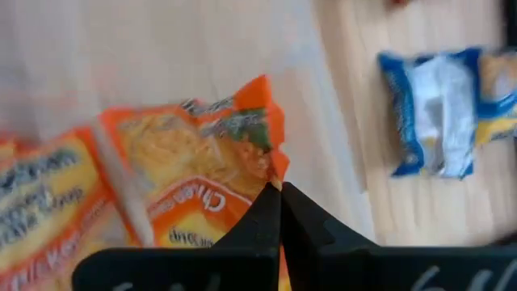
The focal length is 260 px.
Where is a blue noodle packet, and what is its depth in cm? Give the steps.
Location: (433, 80)
Endpoints: (429, 55), (429, 173)
Apparent span = 173 - 55 = 118 px
Real span ≈ 12.7 cm
Depth = focal length * real span / apparent span = 260 * 12.7 / 118 = 28.0 cm
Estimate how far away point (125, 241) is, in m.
0.185
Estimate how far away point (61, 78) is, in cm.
19.2
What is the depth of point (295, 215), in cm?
7.7
